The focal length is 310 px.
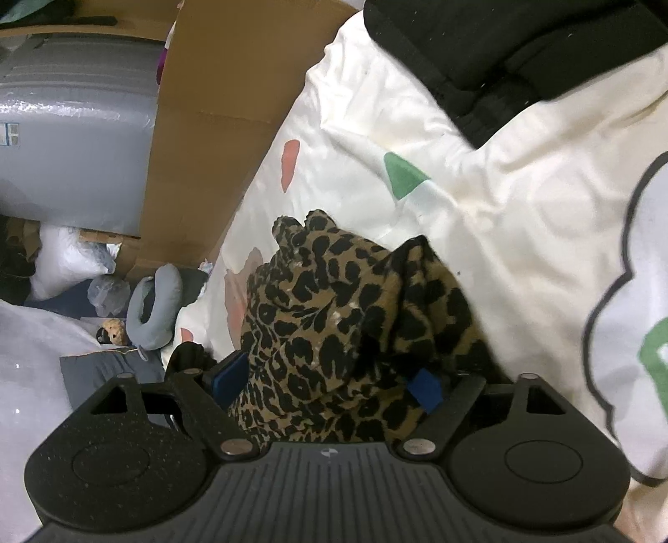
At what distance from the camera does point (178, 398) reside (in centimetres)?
7.5

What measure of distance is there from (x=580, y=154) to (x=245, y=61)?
1.284 ft

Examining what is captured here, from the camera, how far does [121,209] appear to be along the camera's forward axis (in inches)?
26.18

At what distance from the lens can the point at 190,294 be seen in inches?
31.49

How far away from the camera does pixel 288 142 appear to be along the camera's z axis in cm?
38.2

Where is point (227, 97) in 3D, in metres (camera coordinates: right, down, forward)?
(-0.155, -0.273, 0.373)

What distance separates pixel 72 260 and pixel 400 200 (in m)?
0.96

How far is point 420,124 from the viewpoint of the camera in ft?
0.60

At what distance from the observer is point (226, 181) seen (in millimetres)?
576

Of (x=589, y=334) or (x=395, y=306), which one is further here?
(x=395, y=306)

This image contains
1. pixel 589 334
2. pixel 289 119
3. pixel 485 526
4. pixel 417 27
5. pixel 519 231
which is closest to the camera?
pixel 485 526

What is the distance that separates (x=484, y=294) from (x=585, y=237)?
5.5 centimetres

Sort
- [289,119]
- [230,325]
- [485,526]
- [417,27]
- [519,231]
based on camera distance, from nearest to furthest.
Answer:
[485,526], [519,231], [417,27], [289,119], [230,325]

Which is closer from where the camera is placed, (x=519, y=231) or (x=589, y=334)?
(x=589, y=334)

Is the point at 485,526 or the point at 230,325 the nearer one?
the point at 485,526

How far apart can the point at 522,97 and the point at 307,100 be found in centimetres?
29.1

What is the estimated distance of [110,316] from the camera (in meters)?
0.89

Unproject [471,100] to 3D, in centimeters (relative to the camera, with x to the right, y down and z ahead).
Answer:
(7.3, -10.0, 13.4)

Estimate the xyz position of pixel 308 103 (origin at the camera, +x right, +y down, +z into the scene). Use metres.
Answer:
(-0.032, -0.222, 0.332)

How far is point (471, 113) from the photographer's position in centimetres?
13.9

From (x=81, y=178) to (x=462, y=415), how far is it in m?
0.83

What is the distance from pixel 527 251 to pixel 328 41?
1.176 ft

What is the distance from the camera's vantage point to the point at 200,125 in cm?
42.1
